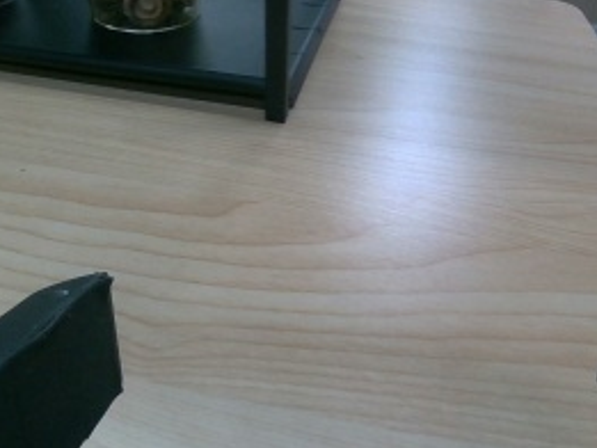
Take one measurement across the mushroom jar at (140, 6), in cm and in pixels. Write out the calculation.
True span ≈ 6.0 cm
Opposite edges: (90, 6), (195, 6)
Apparent span = 195 − 90 = 105 px
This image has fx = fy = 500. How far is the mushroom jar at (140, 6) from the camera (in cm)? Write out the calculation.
Depth = focal length × true span / apparent span = 500 × 6.0 / 105 = 28.6 cm
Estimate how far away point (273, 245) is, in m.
0.181
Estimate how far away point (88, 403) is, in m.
0.078
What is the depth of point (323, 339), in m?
0.153
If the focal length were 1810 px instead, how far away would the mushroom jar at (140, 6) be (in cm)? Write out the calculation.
Depth = focal length × true span / apparent span = 1810 × 6.0 / 105 = 103.4 cm
